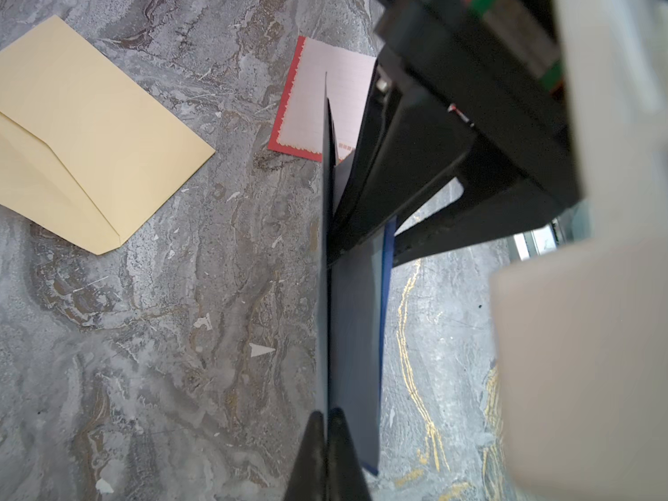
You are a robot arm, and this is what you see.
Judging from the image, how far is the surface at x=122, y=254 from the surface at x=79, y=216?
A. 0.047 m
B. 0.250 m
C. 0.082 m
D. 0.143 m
A. 0.047 m
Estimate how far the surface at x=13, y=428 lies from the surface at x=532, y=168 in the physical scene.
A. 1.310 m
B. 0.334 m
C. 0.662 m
B. 0.334 m
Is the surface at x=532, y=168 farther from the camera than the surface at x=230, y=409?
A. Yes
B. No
B. No
